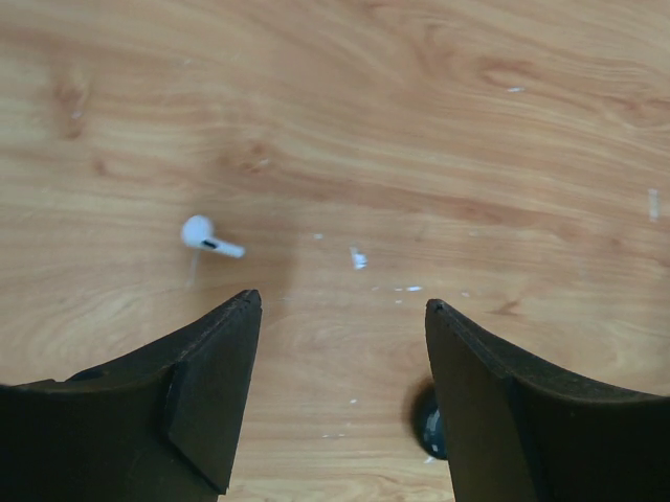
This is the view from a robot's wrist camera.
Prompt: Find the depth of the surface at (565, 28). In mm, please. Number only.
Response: 285

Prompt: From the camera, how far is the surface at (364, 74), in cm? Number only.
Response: 24.1

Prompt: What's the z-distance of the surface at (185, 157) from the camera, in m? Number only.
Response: 0.212

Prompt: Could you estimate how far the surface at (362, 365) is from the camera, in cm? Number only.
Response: 24.9

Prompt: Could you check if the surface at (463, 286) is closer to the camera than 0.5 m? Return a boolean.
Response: true

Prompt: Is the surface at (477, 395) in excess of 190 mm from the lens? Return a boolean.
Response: false

